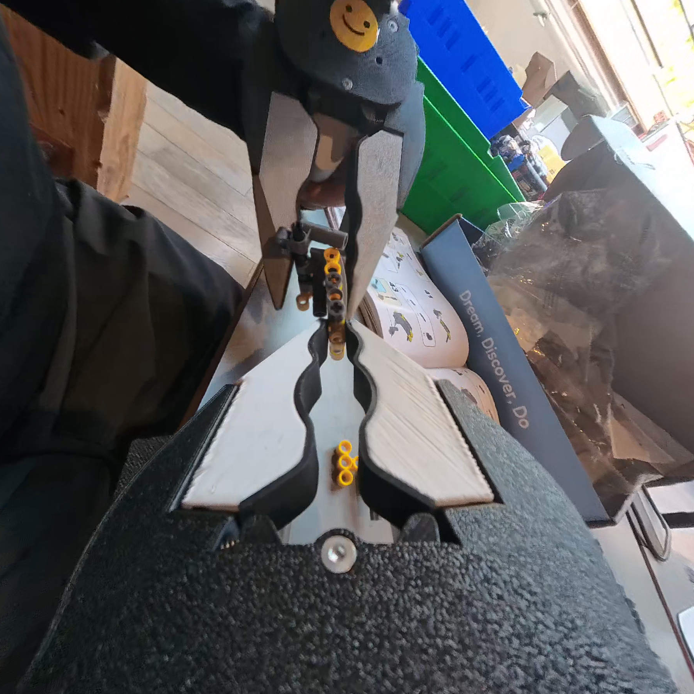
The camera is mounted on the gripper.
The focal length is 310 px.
camera to pixel (x=148, y=580) distance pls
In centimeters, please. Reply in plain English.

Approximately 5.0 cm.

How far away does the yellow smiley sticker at pixel (x=353, y=22) sit from the point where this was shot, in centimeters? Reply in plain English.

Roughly 15.7 cm from the viewpoint.

Depth estimate for pixel (x=666, y=242), please. In centimeters, please. Reply in plain English.

That's 29.3 cm.

